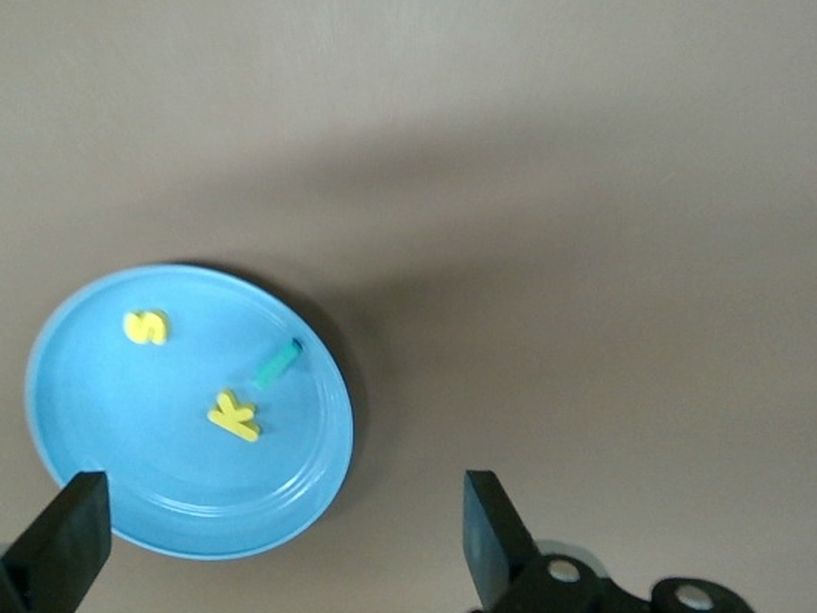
fingertip approach offset of the blue plate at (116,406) = 8.3 inches
lateral correction for the blue plate = left
